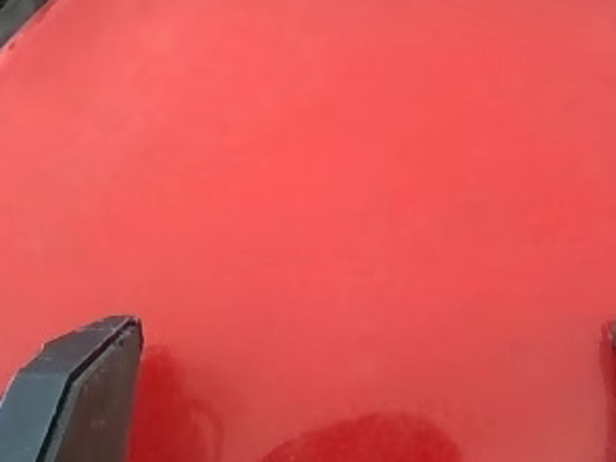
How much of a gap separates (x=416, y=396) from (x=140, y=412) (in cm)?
4.4

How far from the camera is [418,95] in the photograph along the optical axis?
0.473ft

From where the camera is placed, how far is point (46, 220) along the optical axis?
140mm

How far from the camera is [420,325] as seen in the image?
0.132m

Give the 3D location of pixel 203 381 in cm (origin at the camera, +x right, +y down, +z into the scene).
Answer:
(-1.6, 2.4, 12.9)

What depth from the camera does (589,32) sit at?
148 mm

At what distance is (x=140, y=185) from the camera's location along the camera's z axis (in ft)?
0.463

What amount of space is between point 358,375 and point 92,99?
6.7 cm

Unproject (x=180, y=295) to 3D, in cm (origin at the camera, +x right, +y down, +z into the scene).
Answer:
(-2.1, 1.1, 13.4)

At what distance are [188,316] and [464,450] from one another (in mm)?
48

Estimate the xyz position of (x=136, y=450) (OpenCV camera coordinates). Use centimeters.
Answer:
(-2.7, 3.4, 12.7)

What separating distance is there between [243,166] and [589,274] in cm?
6.0

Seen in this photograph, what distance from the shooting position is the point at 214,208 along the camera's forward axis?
5.47 inches

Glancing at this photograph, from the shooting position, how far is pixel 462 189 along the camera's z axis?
0.138 metres

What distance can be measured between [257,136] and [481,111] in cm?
3.8

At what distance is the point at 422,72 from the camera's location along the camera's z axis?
14.6cm

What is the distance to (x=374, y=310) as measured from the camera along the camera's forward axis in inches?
5.21

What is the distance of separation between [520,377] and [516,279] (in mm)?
16
